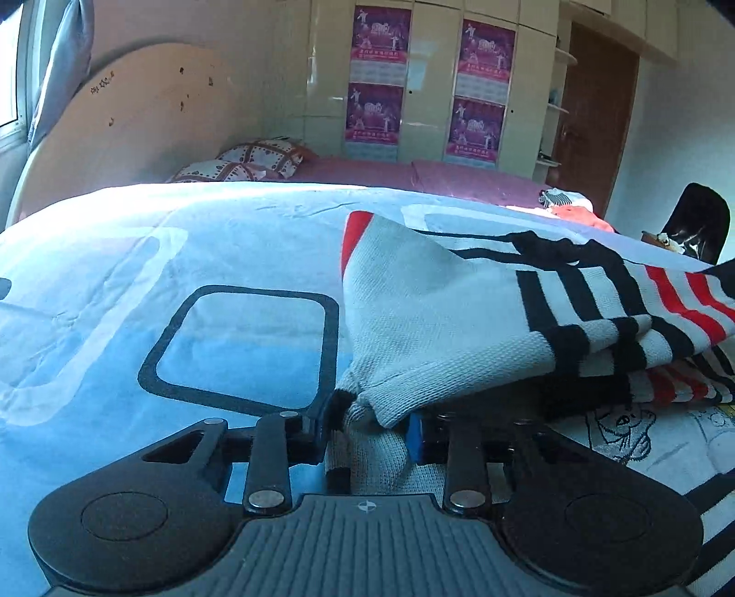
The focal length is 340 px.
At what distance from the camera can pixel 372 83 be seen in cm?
201.4

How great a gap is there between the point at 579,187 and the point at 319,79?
262.5cm

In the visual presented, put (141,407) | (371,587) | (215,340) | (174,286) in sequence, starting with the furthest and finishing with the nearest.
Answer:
(174,286) → (215,340) → (141,407) → (371,587)

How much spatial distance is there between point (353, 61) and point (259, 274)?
2.42m

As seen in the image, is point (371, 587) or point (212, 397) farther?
point (212, 397)

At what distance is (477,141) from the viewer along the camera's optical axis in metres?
2.25

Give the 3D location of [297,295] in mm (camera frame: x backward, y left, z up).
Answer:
(-223, 47, 14)

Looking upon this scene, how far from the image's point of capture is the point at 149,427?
0.12 m

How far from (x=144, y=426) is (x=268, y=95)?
2.61 m

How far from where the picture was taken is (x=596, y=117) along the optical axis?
234.8 centimetres

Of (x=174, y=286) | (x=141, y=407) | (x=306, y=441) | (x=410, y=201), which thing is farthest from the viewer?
(x=410, y=201)

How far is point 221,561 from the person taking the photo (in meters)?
0.04

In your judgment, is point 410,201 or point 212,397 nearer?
point 212,397

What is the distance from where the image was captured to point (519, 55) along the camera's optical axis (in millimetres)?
1781

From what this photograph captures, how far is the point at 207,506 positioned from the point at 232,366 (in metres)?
0.12

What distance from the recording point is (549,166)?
263.2cm

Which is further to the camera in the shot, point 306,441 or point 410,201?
point 410,201

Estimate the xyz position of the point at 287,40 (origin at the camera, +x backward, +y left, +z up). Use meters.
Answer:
(-1.782, 0.574, 1.946)

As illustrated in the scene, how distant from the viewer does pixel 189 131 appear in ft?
3.92

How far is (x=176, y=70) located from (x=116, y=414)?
147.3 cm

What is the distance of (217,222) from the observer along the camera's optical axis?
0.985ft

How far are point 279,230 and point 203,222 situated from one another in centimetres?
7.9

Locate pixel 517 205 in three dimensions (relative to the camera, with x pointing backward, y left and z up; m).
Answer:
(-1.309, -0.632, 0.471)
